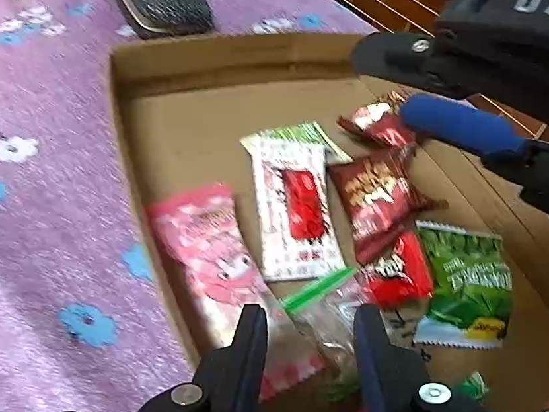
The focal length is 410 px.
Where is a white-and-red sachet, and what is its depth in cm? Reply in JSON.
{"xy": [298, 215], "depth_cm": 18.6}
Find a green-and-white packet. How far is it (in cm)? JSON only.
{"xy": [294, 137], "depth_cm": 21.6}
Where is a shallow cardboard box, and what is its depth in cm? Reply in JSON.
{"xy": [182, 109], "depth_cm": 24.0}
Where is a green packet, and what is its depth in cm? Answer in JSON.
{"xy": [470, 288], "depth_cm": 17.3}
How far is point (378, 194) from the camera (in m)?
0.198
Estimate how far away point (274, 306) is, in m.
0.151
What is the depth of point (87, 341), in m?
0.138
